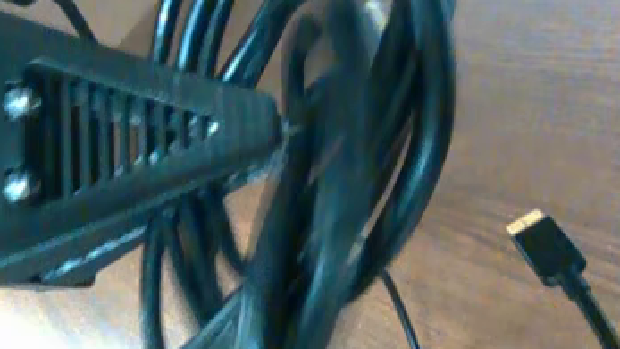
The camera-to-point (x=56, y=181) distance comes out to 142 mm.
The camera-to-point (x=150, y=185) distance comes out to 143 mm.
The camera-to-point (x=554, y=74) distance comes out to 492 mm.
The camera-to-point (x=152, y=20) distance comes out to 996 mm.
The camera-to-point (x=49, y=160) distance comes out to 143 mm.
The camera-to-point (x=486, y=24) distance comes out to 573 mm.
